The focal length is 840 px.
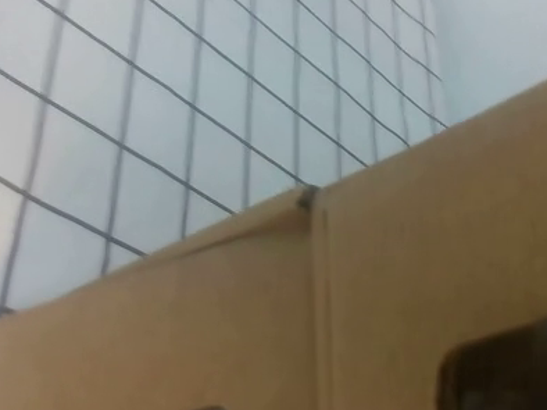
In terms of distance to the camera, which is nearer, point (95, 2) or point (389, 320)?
point (389, 320)

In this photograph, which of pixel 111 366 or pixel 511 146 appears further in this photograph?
pixel 111 366

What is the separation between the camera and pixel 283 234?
0.205 m

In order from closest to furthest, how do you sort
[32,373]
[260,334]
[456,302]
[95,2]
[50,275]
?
[456,302], [260,334], [32,373], [50,275], [95,2]

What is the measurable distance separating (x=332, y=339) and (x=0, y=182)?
185 mm

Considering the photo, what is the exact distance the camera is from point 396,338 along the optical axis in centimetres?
16.8

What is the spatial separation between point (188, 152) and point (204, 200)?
26 mm

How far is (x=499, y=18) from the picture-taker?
74.0cm

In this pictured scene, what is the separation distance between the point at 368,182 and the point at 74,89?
21.5cm

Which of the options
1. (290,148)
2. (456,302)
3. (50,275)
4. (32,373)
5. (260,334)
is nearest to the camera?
(456,302)

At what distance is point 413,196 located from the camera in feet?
0.590

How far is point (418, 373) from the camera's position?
16.1cm

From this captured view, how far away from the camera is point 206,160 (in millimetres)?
421

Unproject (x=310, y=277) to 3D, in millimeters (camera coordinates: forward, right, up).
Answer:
(192, 8, -17)

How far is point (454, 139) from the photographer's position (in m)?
0.178

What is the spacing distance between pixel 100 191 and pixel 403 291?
0.211 meters

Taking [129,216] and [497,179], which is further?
[129,216]

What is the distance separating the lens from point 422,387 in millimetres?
160

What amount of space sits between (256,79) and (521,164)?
33.6 centimetres

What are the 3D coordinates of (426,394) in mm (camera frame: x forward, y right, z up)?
(158, 29, -36)

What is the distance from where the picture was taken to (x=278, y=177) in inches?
18.32

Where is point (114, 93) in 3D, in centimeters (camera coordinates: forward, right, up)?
(38.9, -7.3, 5.1)

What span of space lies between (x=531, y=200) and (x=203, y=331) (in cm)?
9.0
